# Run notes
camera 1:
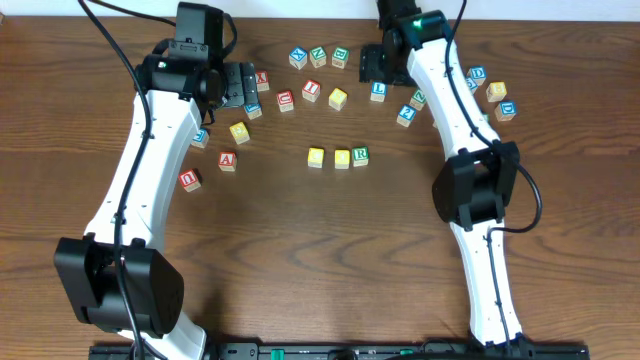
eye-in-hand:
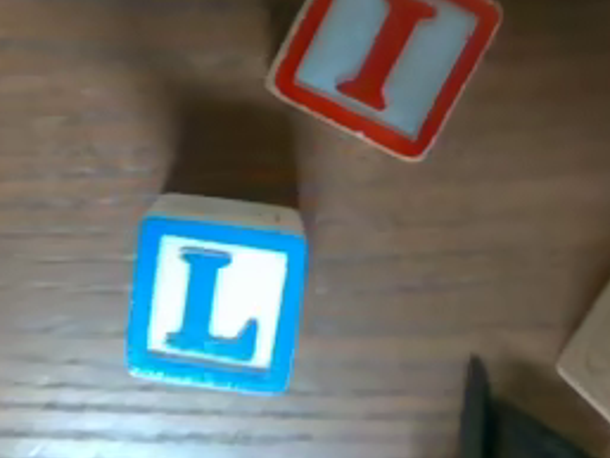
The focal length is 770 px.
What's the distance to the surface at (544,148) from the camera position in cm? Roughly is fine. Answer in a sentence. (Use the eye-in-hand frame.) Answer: Looking through the camera, the surface at (544,148) is about 17 cm away.
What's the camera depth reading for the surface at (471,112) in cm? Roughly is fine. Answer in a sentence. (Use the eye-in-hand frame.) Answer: The surface at (471,112) has a depth from the camera of 17 cm.
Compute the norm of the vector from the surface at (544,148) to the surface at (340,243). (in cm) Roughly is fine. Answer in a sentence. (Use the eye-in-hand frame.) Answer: The Euclidean distance from the surface at (544,148) to the surface at (340,243) measures 5 cm.
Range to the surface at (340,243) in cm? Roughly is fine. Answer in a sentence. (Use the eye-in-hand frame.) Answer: The picture puts the surface at (340,243) at a depth of 17 cm.
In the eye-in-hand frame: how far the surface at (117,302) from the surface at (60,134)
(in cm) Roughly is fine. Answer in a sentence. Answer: The surface at (117,302) and the surface at (60,134) are 4 cm apart.
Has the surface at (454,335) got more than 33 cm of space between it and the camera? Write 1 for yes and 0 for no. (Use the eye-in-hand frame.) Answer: 0
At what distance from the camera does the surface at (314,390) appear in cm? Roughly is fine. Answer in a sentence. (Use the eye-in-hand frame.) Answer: The estimated depth of the surface at (314,390) from the camera is 17 cm.
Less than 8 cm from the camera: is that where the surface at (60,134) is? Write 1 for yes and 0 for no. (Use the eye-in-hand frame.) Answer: 0
